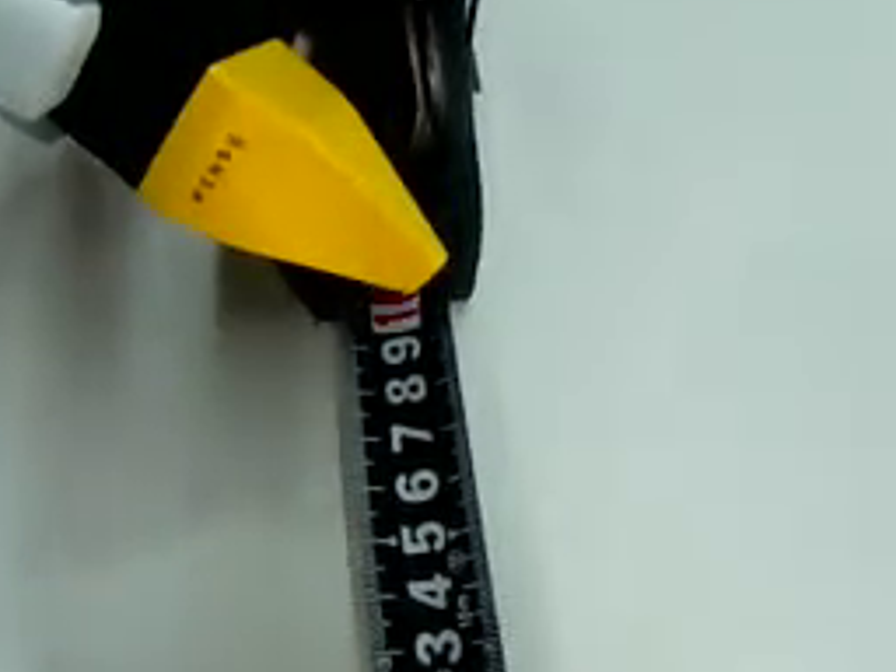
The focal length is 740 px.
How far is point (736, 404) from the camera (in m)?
0.154
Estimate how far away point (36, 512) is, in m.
0.155
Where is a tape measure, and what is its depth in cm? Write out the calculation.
Pixel: (414, 512)
Endpoints: (358, 572), (483, 553)
Apparent size = √((483 - 358)² + (572 - 553)²) = 126 px
Actual size ≈ 2.2 cm
Distance = focal length × actual size / apparent size = 740 × 2.2 / 126 = 12.9 cm
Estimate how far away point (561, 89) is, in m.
0.192
